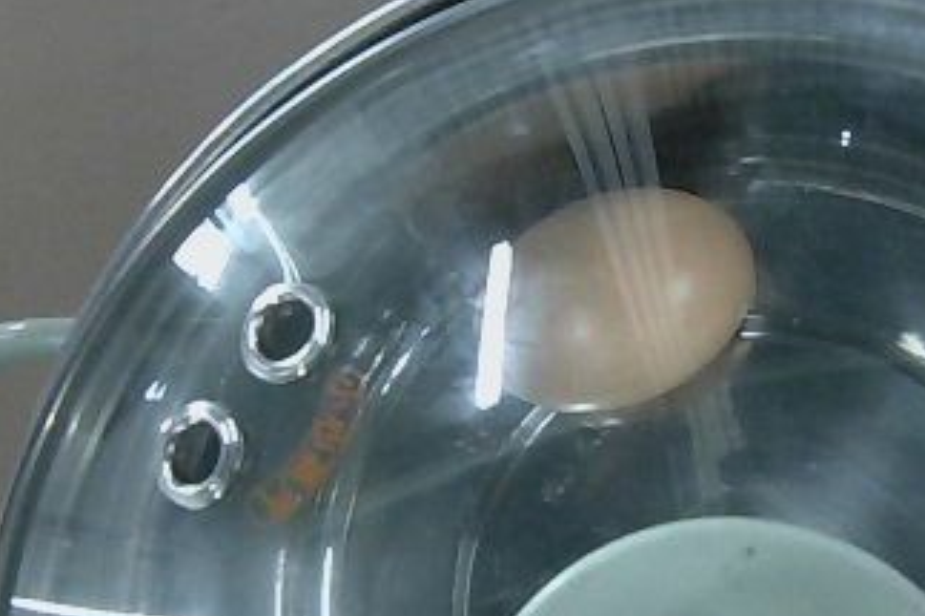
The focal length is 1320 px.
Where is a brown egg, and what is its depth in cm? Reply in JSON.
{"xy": [637, 276], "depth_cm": 26.5}
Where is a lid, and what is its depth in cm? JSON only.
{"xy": [877, 247], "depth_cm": 26.3}
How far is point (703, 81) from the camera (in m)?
0.224
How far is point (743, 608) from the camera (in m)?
0.170
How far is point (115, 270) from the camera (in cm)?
20.8
